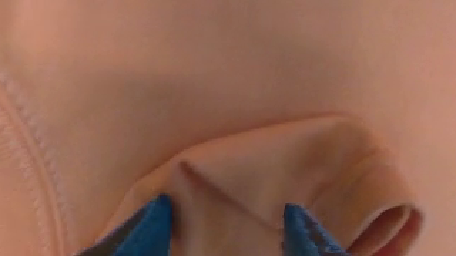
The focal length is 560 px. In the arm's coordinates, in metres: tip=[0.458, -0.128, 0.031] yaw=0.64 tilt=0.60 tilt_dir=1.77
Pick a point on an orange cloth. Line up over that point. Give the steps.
Orange cloth: pixel (70, 13)
Spot straight below the gripper: (218, 201)
Gap right in the picture ≈ -0.035 m
Gap up in the picture ≈ 0.052 m
Picture right, in the arm's axes = (cos(yaw), sin(yaw)) = (cos(0.64), sin(0.64)) = (0.802, 0.597)
Picture up, in the arm's axes = (-sin(yaw), cos(yaw)) = (-0.597, 0.802)
Move = gap right * picture right + gap up * picture up = -0.035 * (0.802, 0.597) + 0.052 * (-0.597, 0.802) = (-0.059, 0.021) m
New position = tip + move = (0.458, -0.128) + (-0.059, 0.021) = (0.399, -0.107) m
Distance to move = sqrt((-0.059)^2 + 0.021^2) = 0.063 m
Already lined up (within 0.02 m)? 0.063 >= 0.02, so no
